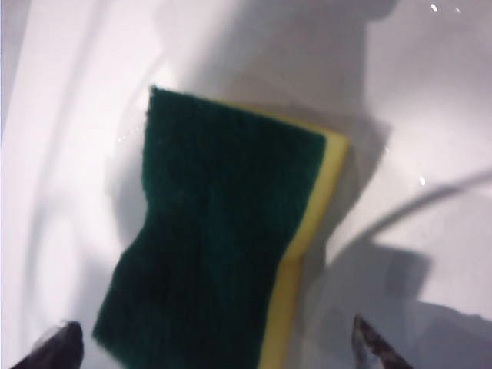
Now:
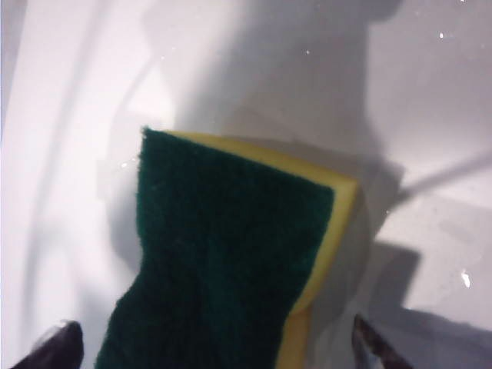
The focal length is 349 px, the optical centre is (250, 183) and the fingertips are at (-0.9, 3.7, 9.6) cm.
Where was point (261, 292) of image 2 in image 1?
[257, 235]
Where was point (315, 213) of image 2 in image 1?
[308, 157]
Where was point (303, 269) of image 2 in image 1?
[297, 210]
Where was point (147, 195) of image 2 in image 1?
[153, 150]
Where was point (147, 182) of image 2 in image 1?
[153, 138]
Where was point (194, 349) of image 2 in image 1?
[195, 292]
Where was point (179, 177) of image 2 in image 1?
[184, 131]
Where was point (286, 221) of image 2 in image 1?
[282, 168]
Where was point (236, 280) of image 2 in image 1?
[235, 225]
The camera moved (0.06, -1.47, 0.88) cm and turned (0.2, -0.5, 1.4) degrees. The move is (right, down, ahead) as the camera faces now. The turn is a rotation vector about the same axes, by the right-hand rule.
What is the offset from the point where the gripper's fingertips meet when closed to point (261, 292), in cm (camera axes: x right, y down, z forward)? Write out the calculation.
Match in image 1: (257, 235)
Lens distortion: small
Corrected for the turn = (257, 235) rotated by (-0.2, 0.5, -1.4) degrees = (261, 236)
Parallax in y = 236 − 292 = -56 px
Pixels from centre = 236 − 183 = 53 px
Depth = (focal length × move down − pixels from centre × move ahead) / parallax = (349 × (-1.47) − 53 × 0.88) / (-56) = (-513.03 − 46.64) / (-56) = -559.67 / (-56) = 10.0 cm
Right of the camera = (x − centre x) × depth / focal length = (261 − 250) × 10.0 / 349 = 0.3 cm
Down from the camera = (y − centre y) × depth / focal length = (292 − 183) × 10.0 / 349 = 3.1 cm
From the fingertips = (right, down, depth) − fingertips = (0.3, 3.1, 10.0) − (-0.9, 3.7, 9.6) = (1.2, -0.6, 0.4) cm
Between the fingers? maybe
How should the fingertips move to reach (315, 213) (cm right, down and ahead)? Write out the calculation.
Match in image 1: (308, 157)
Lens distortion: small
Corrected for the turn = (308, 157) rotated by (-0.2, 0.5, -1.4) degrees = (310, 157)
Parallax in y = 157 − 213 = -56 px
Pixels from centre = 157 − 183 = -26 px
Depth = (focal length × move down − pixels from centre × move ahead) / parallax = (349 × (-1.47) − (-26) × 0.88) / (-56) = (-513.03 − (-22.88)) / (-56) = -490.15 / (-56) = 8.8 cm
Right of the camera = (x − centre x) × depth / focal length = (315 − 250) × 8.8 / 349 = 1.6 cm
Down from the camera = (y − centre y) × depth / focal length = (213 − 183) × 8.8 / 349 = 0.8 cm
From the fingertips = (right, down, depth) − fingertips = (1.6, 0.8, 8.8) − (-0.9, 3.7, 9.6) = (2.5, -2.9, -0.8) cm
Between the fingers? no
